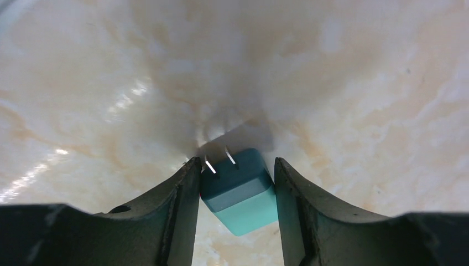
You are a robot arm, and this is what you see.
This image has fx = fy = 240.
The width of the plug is 3.9 cm.
